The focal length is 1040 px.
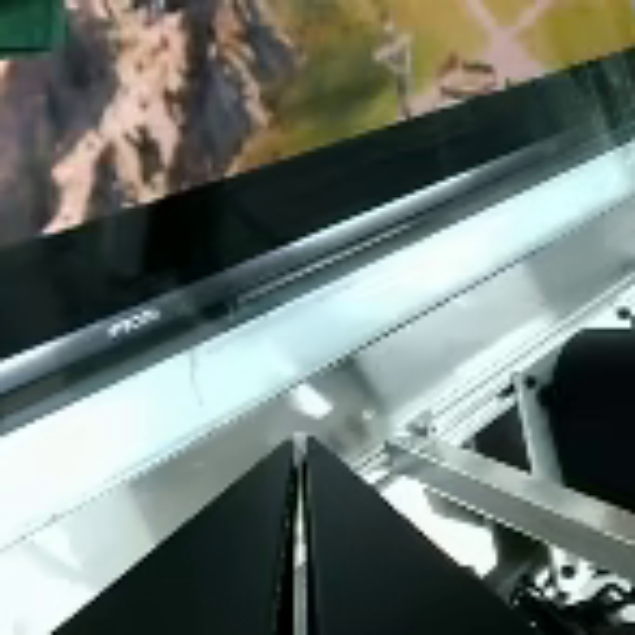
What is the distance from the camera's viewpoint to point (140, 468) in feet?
1.448

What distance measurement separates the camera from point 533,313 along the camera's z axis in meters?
0.679

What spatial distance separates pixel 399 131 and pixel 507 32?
134mm

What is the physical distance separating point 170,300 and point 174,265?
0.053 ft

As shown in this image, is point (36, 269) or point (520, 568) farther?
point (520, 568)

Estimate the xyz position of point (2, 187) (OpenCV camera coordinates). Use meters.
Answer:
(-0.125, -0.051, 0.407)

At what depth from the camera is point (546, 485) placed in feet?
1.514

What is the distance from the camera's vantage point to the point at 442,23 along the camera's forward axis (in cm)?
61.7

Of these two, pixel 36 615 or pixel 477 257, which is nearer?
pixel 36 615

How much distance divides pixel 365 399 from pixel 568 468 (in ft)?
0.573

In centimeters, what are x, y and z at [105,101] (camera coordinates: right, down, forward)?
(-9.0, -9.2, 44.1)

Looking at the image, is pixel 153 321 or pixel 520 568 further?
pixel 520 568

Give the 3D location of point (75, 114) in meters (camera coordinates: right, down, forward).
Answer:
(-0.101, -0.085, 0.431)

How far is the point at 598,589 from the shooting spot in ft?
2.323

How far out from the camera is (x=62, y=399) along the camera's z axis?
41.9cm

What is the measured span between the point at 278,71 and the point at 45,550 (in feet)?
0.842

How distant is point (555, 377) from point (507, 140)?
155 mm

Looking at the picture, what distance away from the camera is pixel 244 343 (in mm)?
487

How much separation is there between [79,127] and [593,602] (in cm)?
47.2

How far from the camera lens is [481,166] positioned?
0.647m

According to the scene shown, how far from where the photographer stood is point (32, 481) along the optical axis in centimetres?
40.2
